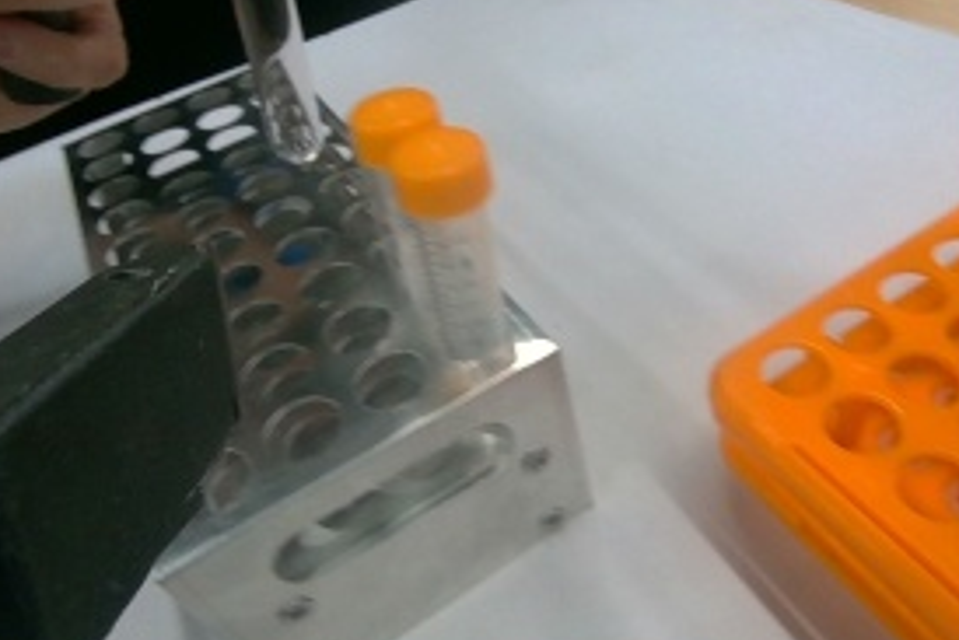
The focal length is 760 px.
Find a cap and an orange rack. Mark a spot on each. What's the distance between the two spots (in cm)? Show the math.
Cap: pixel (439, 166), depth ≈ 15.7 cm
Orange rack: pixel (869, 445), depth ≈ 18.7 cm
Gap in the image plane ≈ 12.0 cm
Depth gap = 18.7 - 15.7 = 3.0 cm
Straight-line distance = sqrt(gap in the image plane^2 + depth gap^2) = sqrt(12.0^2 + 3.0^2) = 12.4 cm
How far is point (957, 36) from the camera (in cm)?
44.4
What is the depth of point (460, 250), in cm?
16.9
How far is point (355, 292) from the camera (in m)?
0.217
